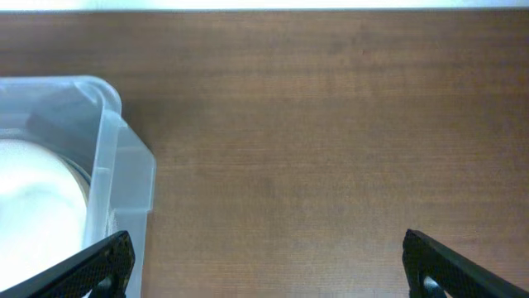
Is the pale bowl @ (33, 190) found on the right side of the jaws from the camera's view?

No.

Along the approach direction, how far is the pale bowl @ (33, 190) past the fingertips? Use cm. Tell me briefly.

Approx. 15.6 cm.

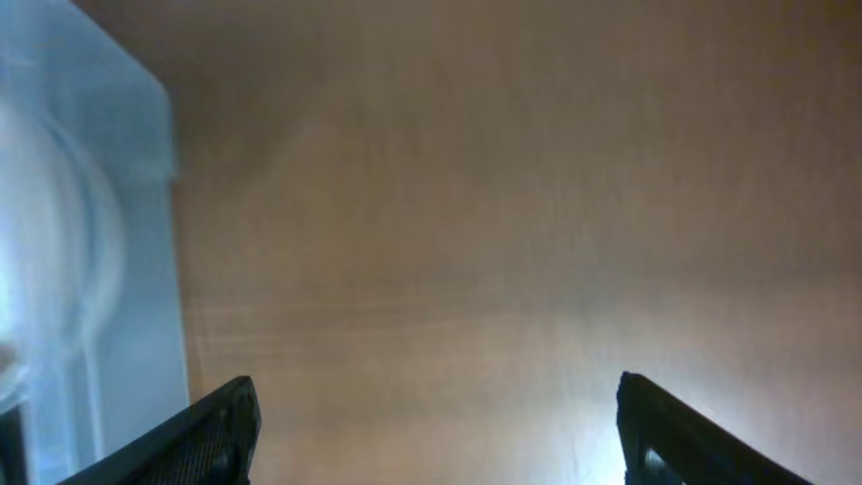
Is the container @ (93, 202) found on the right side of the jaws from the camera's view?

No.

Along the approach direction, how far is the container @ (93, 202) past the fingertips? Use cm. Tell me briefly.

Approx. 15.9 cm.

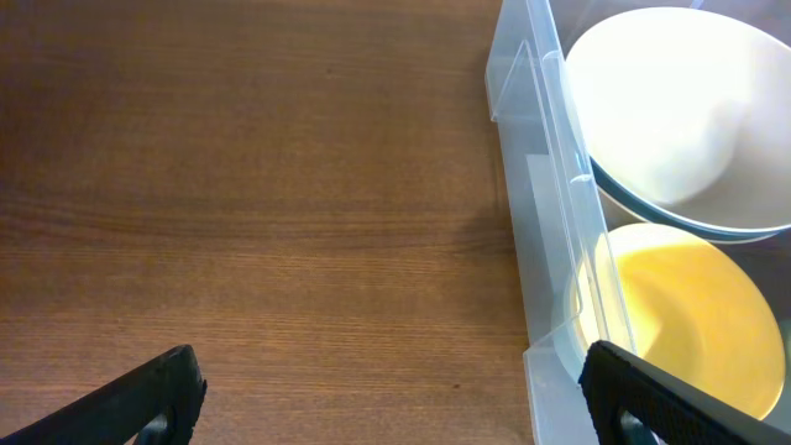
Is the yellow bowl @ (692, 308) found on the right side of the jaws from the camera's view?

Yes.

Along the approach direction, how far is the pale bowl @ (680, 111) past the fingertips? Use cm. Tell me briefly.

Approx. 28.7 cm.

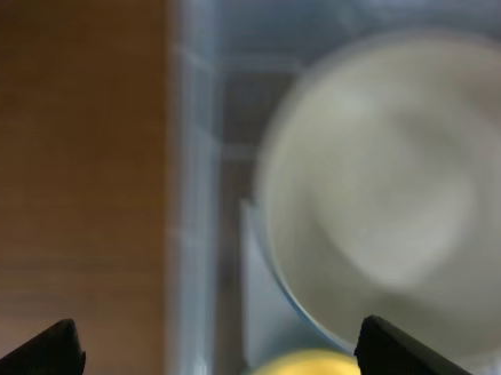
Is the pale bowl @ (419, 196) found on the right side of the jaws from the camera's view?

Yes.

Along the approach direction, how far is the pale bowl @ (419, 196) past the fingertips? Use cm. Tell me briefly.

Approx. 17.8 cm.

